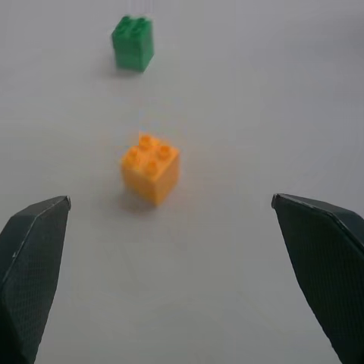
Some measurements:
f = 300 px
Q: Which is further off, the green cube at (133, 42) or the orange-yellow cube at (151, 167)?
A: the green cube
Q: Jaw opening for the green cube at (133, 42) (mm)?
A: 40 millimetres
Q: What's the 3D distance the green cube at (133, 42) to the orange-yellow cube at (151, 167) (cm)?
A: 14.1 centimetres
